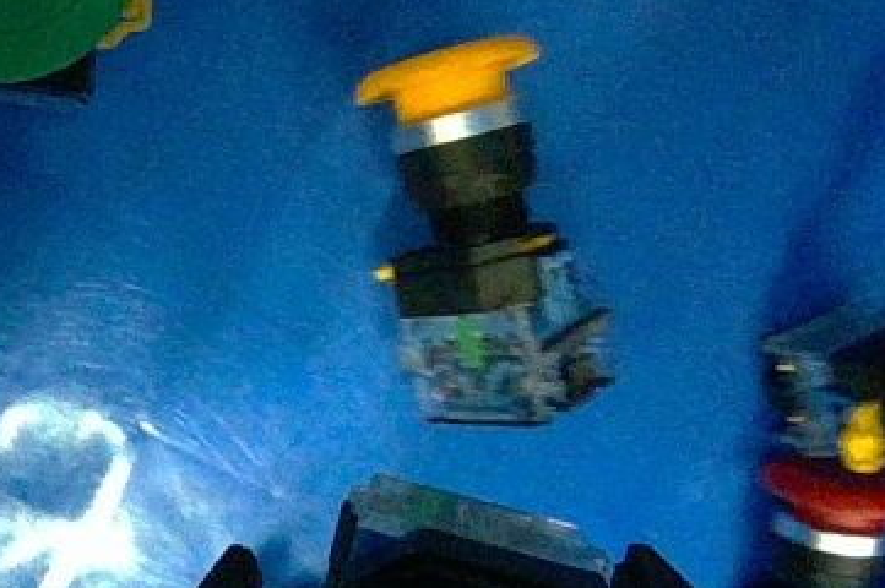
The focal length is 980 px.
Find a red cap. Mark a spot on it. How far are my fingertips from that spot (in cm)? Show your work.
Where the fingertips would meet: pixel (425, 564), depth ≈ 10.2 cm
Red cap: pixel (834, 498), depth ≈ 23.6 cm
Ahead = object depth - fingertip depth = 23.6 - 10.2 = 13.4 cm
Right of the fingertips ≈ 11.1 cm
Down from the fingertips ≈ 1.3 cm
Distance = √(ahead² + right² + down²) = √(13.4² + 11.1² + 1.3²) = 17.4 cm
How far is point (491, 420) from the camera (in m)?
0.201
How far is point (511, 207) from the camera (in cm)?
19.3
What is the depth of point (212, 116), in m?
0.203
